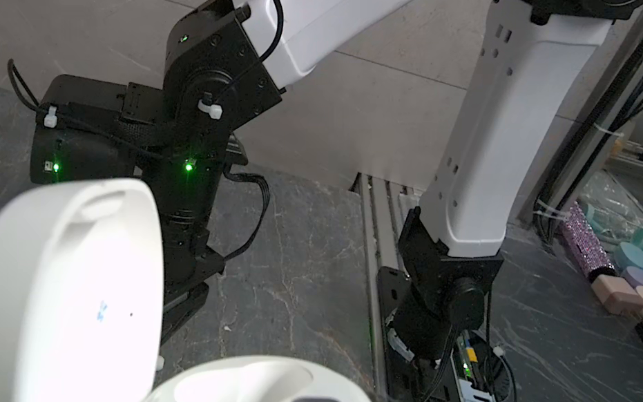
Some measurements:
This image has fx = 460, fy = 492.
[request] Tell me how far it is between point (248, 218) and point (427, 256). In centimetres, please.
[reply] about 26.0 centimetres
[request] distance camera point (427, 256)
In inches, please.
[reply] about 17.1 inches
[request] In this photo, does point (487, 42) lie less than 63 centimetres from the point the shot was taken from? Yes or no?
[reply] yes
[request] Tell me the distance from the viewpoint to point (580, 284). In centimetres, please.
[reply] about 72.8 centimetres
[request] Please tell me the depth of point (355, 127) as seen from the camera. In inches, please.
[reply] about 29.5 inches
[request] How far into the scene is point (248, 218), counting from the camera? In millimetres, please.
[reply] about 610 millimetres
